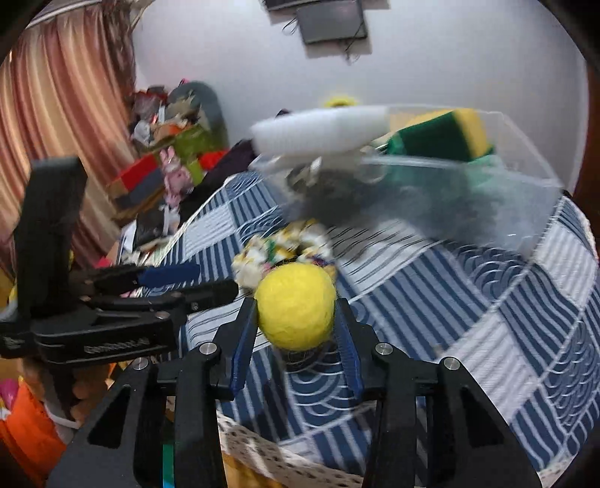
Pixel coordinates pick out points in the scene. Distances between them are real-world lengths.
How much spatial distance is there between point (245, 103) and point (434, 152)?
1.730 metres

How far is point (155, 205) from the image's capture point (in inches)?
39.39

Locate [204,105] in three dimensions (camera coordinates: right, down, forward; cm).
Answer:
(-65.4, -106.4, 138.1)

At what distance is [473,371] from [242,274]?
17.9 cm

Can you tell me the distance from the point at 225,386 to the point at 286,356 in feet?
0.283

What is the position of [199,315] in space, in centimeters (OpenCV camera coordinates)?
(-8.3, 5.8, 18.8)

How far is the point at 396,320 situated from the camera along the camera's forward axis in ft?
0.449

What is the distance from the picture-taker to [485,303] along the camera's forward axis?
0.117 metres

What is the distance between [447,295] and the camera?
0.133 meters

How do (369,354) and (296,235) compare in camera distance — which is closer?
(369,354)

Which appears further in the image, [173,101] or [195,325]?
[173,101]

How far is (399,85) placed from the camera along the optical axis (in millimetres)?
1062

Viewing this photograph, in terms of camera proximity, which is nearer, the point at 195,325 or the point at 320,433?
the point at 320,433

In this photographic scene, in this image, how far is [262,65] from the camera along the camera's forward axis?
3.955ft

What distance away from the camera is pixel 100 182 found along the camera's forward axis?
113.4 centimetres

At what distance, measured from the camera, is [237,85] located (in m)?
1.346

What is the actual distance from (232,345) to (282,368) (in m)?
0.073
